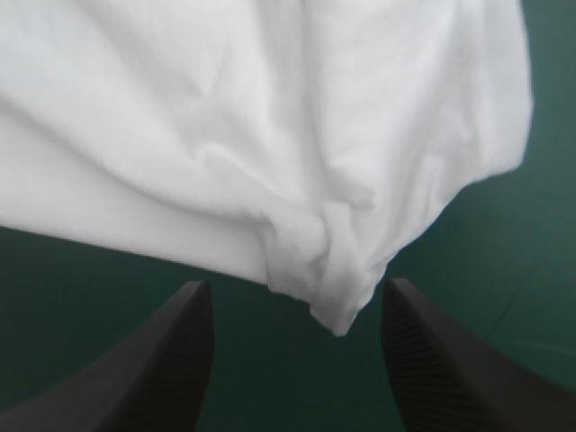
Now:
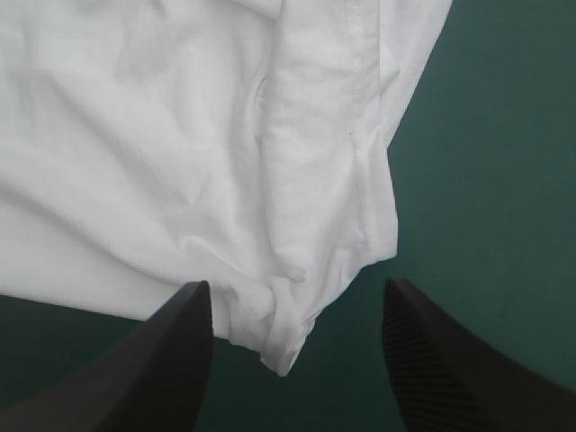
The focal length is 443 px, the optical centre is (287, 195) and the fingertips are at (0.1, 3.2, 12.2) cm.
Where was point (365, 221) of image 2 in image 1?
[475, 108]
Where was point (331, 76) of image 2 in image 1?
out of view
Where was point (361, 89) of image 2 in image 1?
out of view
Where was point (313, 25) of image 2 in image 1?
out of view
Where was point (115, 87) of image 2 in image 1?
out of view
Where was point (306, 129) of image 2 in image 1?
out of view
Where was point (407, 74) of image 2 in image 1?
out of view
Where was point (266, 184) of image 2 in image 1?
[314, 56]
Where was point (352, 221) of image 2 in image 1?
[452, 110]
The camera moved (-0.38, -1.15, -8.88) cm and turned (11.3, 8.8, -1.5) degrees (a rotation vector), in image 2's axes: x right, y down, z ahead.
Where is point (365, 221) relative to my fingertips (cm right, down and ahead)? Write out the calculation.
Same point in image 1: (475, 108)
Lens distortion: small
With the camera's turn undone = (475, 108) rotated by (-11.3, -8.8, 1.5) degrees = (397, 202)
Disparity in x = 397 - 365 = 32 px
Pixels from centre = 397 - 287 = 110 px
Depth = (focal length * move right - pixels from centre * move ahead) / disparity = (443 * (-0.38) - 110 * (-8.88)) / 32 = (-168.34 - (-976.8)) / 32 = 808.46 / 32 = 25.3 cm
Right of the camera = (x - centre x) * depth / focal length = (365 - 287) * 25.3 / 443 = 4.5 cm
Down from the camera = (y - centre y) * depth / focal length = (221 - 195) * 25.3 / 443 = 1.5 cm
From the fingertips = (right, down, depth) - fingertips = (4.5, 1.5, 25.3) - (0.1, 3.2, 12.2) = (4.4, -1.7, 13.1) cm
Would the fingertips close on that exact spot? no
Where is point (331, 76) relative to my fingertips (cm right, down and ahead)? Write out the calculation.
Same point in image 1: out of view, so can't triangulate
Estimated depth: about 26.7 cm
Right of the camera = (x - centre x) * depth / focal length = (331 - 287) * 26.7 / 443 = 2.7 cm
Down from the camera = (y - centre y) * depth / focal length = (76 - 195) * 26.7 / 443 = -7.2 cm
From the fingertips = (right, down, depth) - fingertips = (2.7, -7.2, 26.7) - (0.1, 3.2, 12.2) = (2.6, -10.4, 14.5) cm
Would the fingertips close on that exact spot? no
